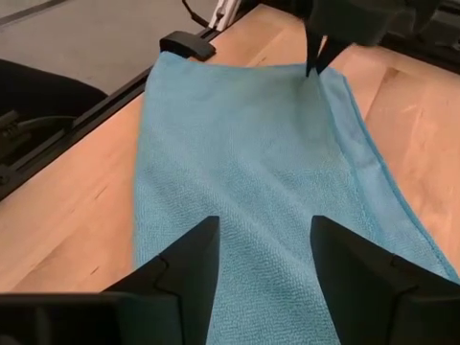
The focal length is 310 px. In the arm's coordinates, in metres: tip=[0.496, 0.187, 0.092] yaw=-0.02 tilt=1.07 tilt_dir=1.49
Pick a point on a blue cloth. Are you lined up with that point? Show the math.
Blue cloth: at (259, 157)
Spot straight below the gripper: (240, 311)
Offset right in the picture ≈ 0.015 m
Offset up in the picture ≈ 0.122 m
Picture right, in the arm's axes = (cos(yaw), sin(yaw)) = (cos(-0.02), sin(-0.02)) = (1.000, -0.020)
Picture up, in the arm's axes = (-sin(yaw), cos(yaw)) = (0.020, 1.000)
Move = offset right × picture right + offset up × picture up = 0.015 × (1.000, -0.020) + 0.122 × (0.020, 1.000) = (0.017, 0.122) m
Goal = tip + move = (0.496, 0.187) + (0.017, 0.122) = (0.513, 0.309) m
Distance to move = √(0.017² + 0.122²) = 0.123 m
Lined up (within 0.02 m)? 0.123 ≥ 0.02, so no
